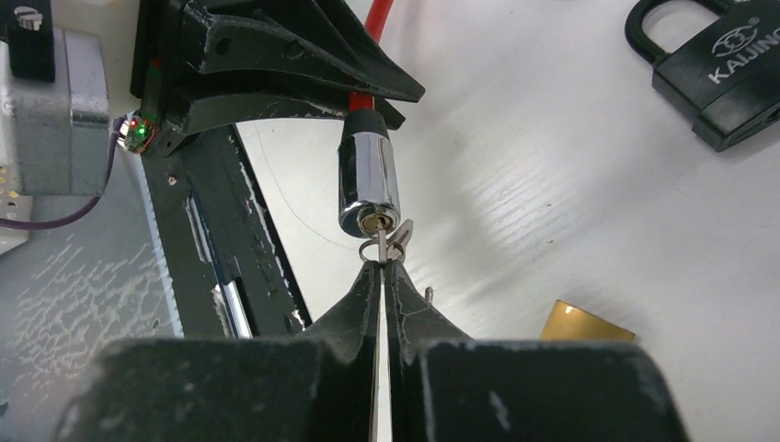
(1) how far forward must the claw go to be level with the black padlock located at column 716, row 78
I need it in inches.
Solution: ~3.1 inches
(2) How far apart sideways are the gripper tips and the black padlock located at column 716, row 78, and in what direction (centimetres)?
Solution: 14.7 centimetres right
